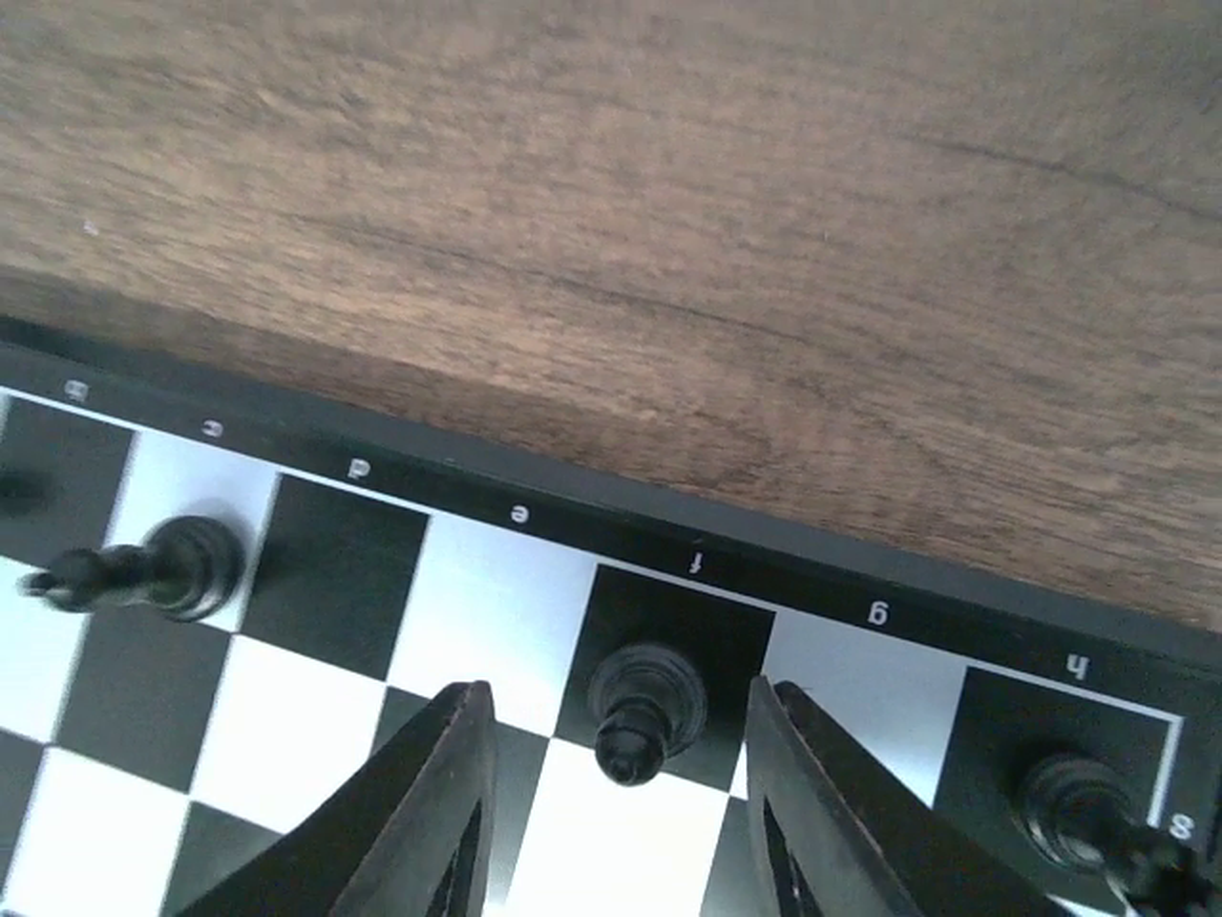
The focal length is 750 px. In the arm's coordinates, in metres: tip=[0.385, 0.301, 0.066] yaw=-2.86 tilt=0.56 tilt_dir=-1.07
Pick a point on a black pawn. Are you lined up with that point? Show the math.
Black pawn: at (646, 692)
Going straight down, the gripper lands at: (623, 721)
Offset right in the picture ~ 0.001 m
Offset up in the picture ~ 0.000 m
Picture right, in the arm's axes = (cos(yaw), sin(yaw)) = (cos(-2.86), sin(-2.86)) = (-0.961, -0.278)
Picture up, in the arm's axes = (-sin(yaw), cos(yaw)) = (0.278, -0.961)
Move = offset right * picture right + offset up * picture up = 0.001 * (-0.961, -0.278) + 0.000 * (0.278, -0.961) = (-0.001, 0.000) m
Target = tip + move = (0.385, 0.301) + (-0.001, 0.000) = (0.384, 0.301) m
Length of the move = sqrt((-0.001)**2 + 0.000**2) = 0.001 m
Lined up (within 0.02 m)? 0.001 < 0.02, so yes
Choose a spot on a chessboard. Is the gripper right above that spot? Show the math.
Chessboard: at (167, 746)
Going straight down, the gripper lands at: (623, 721)
Offset right in the picture ~ -0.092 m
Offset up in the picture ~ -0.015 m
Picture right, in the arm's axes = (cos(yaw), sin(yaw)) = (cos(-2.86), sin(-2.86)) = (-0.961, -0.278)
Picture up, in the arm's axes = (-sin(yaw), cos(yaw)) = (0.278, -0.961)
Move = offset right * picture right + offset up * picture up = -0.092 * (-0.961, -0.278) + (-0.015) * (0.278, -0.961) = (0.084, 0.040) m
Target = tip + move = (0.385, 0.301) + (0.084, 0.040) = (0.469, 0.341) m
Length of the move = sqrt(0.084**2 + 0.040**2) = 0.093 m
Lined up (within 0.02 m)? 0.093 >= 0.02, so no
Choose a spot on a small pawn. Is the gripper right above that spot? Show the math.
Small pawn: at (184, 572)
Going straight down, the gripper lands at: (623, 721)
Offset right in the picture ~ -0.080 m
Offset up in the picture ~ 0.018 m
Picture right, in the arm's axes = (cos(yaw), sin(yaw)) = (cos(-2.86), sin(-2.86)) = (-0.961, -0.278)
Picture up, in the arm's axes = (-sin(yaw), cos(yaw)) = (0.278, -0.961)
Move = offset right * picture right + offset up * picture up = -0.080 * (-0.961, -0.278) + 0.018 * (0.278, -0.961) = (0.082, 0.005) m
Target = tip + move = (0.385, 0.301) + (0.082, 0.005) = (0.467, 0.306) m
Length of the move = sqrt(0.082**2 + 0.005**2) = 0.082 m
Lined up (within 0.02 m)? 0.082 >= 0.02, so no
